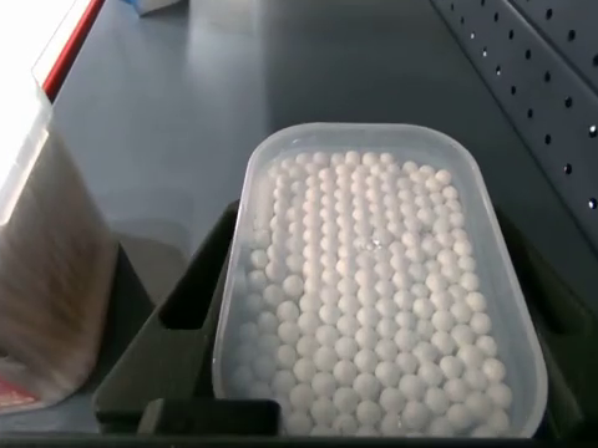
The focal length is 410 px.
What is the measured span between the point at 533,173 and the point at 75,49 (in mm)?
331

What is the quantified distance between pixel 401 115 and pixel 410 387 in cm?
22.3

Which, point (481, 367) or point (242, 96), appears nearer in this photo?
point (481, 367)

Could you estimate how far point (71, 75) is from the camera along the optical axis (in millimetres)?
288

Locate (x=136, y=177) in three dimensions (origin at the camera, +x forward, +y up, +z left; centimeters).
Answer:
(22.8, 2.5, 8.8)

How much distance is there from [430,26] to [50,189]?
34.0 cm

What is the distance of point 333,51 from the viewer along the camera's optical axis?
0.322 metres

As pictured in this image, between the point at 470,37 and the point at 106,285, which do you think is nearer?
the point at 106,285

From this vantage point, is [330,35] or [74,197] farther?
[330,35]

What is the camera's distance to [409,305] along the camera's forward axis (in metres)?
0.088

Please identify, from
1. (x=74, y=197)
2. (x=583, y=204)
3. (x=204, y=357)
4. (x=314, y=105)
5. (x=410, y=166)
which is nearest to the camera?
(x=204, y=357)

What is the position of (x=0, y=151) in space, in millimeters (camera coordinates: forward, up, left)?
(118, 20, 82)

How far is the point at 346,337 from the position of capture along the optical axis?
0.276 ft

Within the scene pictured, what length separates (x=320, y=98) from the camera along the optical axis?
0.279 metres

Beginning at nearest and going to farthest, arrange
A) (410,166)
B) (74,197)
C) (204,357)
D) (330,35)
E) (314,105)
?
(204,357) → (410,166) → (74,197) → (314,105) → (330,35)

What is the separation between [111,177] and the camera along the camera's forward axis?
0.746ft

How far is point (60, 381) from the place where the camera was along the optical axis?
5.74 inches

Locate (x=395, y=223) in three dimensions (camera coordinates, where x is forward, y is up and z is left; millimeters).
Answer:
(101, 0, -24)

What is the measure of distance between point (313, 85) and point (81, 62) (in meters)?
0.164

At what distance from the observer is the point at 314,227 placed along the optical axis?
0.335 feet

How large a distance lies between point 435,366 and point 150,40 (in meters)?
0.329

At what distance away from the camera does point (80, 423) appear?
0.475 feet

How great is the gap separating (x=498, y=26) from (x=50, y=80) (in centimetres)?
30.9
